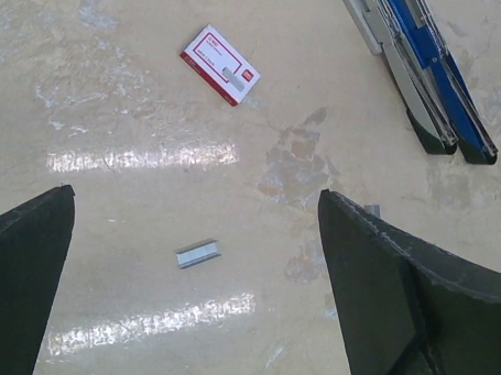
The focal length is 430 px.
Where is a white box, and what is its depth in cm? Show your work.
Position in the image: (210, 55)
Opposite edges: (194, 39), (247, 91)
Apparent span = sqrt((247 - 194)^2 + (91 - 39)^2) = 74 px
Actual span: about 6.7 cm
Depth = focal length * actual span / apparent span = 430 * 6.7 / 74 = 38.9 cm
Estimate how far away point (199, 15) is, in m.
0.399
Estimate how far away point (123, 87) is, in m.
0.355
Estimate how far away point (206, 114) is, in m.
0.383
